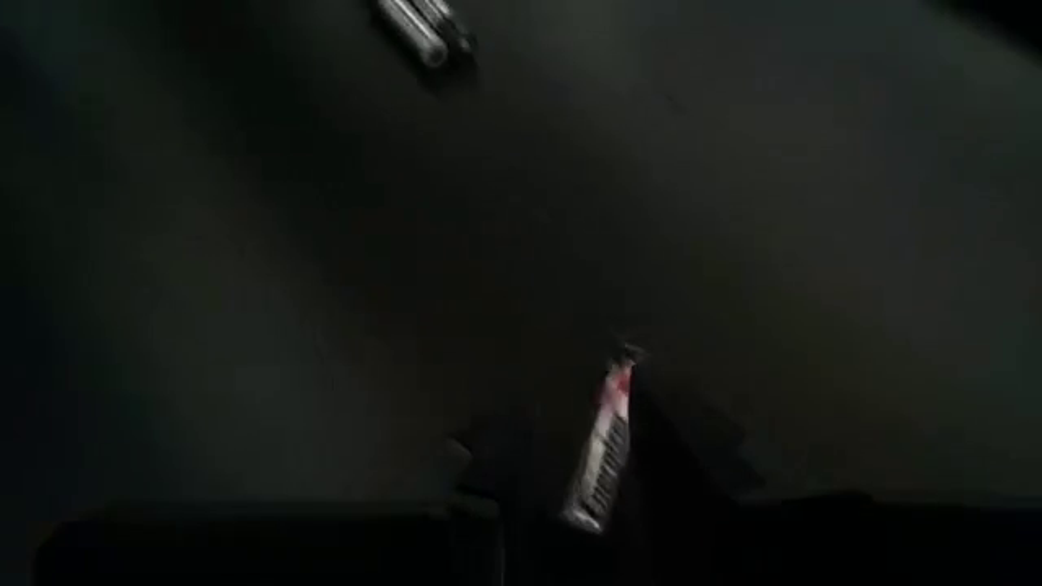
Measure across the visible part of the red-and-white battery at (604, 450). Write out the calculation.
Physical size ~ 4.5 cm
Edge pixels: (580, 529), (636, 352)
Size in pixels = sqrt((636 - 580)**2 + (529 - 352)**2) = 186 px
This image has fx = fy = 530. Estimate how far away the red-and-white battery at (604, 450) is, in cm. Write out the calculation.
Depth = focal length * physical size / size in pixels = 530 * 4.5 / 186 = 12.8 cm
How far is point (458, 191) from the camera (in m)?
0.157
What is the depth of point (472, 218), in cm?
15.3
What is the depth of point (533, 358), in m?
0.135
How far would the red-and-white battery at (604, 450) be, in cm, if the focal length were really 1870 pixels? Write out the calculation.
Depth = focal length * physical size / size in pixels = 1870 * 4.5 / 186 = 45.2 cm
